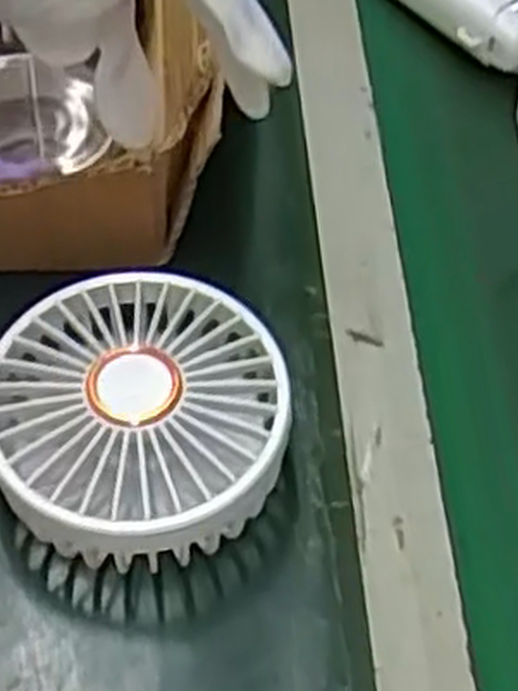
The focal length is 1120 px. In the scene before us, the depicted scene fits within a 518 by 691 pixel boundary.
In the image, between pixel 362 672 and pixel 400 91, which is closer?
pixel 362 672

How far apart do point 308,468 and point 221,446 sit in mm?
51

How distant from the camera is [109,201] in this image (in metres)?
0.366

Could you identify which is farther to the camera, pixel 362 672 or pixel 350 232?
pixel 350 232

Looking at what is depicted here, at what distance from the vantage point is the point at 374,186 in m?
0.451

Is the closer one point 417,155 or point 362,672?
point 362,672

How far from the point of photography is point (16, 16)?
0.299 meters

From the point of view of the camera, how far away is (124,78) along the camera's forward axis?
336 millimetres

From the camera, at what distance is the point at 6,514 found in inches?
13.50

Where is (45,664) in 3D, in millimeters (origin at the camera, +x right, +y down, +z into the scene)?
(-61, 92, 320)

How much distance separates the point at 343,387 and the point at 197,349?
0.070 metres

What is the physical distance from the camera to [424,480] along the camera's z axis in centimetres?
37.4

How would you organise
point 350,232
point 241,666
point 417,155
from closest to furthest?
point 241,666, point 350,232, point 417,155

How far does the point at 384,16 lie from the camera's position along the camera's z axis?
1.734 feet

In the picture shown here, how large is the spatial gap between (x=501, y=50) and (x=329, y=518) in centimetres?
24.0

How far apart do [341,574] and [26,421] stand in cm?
10.7

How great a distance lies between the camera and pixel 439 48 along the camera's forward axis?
1.703 ft

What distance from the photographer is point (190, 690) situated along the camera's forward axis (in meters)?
0.321

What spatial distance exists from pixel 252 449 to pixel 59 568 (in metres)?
0.075

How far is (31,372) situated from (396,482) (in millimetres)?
127

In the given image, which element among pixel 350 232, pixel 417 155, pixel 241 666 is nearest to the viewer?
pixel 241 666

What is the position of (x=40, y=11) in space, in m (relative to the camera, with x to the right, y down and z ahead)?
(-0.057, -0.087, 0.297)

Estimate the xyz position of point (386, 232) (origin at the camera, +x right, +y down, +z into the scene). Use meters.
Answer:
(0.050, -0.044, 0.437)
